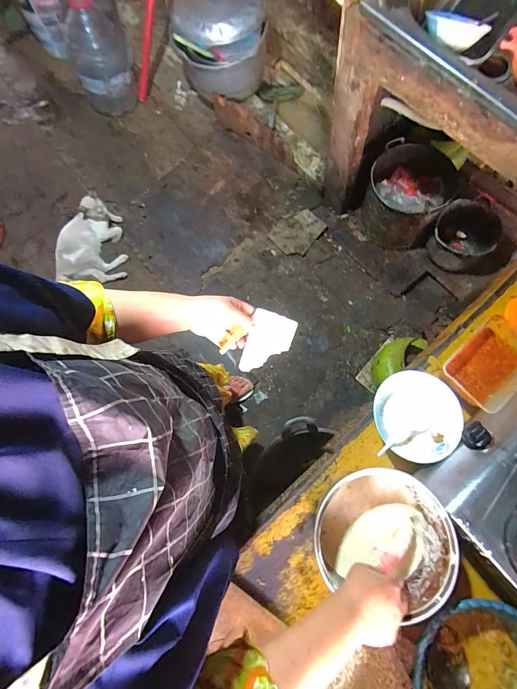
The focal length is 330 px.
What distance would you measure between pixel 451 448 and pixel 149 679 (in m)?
0.55

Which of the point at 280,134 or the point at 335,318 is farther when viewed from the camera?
the point at 280,134

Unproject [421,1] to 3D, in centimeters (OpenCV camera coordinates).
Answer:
(42.9, -90.3, 84.9)

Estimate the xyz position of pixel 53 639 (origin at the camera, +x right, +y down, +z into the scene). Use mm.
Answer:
(-104, 150, 175)

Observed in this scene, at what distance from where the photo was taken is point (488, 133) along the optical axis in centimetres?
75.7

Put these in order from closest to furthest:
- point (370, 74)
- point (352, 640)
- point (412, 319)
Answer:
point (352, 640)
point (370, 74)
point (412, 319)

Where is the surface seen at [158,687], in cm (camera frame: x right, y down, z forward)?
(-7.1, 24.3, 24.2)

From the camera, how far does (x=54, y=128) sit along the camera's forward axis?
5.352ft

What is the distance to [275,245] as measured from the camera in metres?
1.49

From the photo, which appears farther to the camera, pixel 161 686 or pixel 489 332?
pixel 489 332

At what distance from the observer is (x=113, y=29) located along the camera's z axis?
1.66 metres

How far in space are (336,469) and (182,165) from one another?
1.59 meters

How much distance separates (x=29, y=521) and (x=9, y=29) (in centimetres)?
283.6

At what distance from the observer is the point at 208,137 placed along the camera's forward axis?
154.7 cm

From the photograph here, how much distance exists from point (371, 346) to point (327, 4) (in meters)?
1.58

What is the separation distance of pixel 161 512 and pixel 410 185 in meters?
1.56

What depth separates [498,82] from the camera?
0.87 metres

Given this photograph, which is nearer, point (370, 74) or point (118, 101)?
point (370, 74)

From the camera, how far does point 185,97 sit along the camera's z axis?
1.67 meters

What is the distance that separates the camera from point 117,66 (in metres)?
1.51

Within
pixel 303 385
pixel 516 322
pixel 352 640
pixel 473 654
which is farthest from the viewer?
pixel 303 385

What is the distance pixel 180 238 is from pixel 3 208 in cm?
81.0

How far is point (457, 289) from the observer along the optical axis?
1.41m
